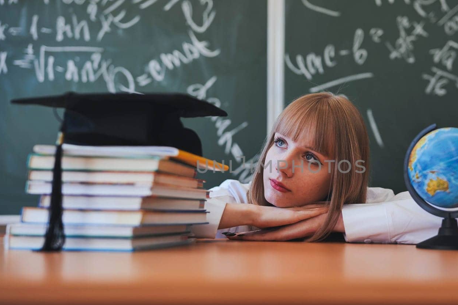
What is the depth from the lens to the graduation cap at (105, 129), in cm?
79.4
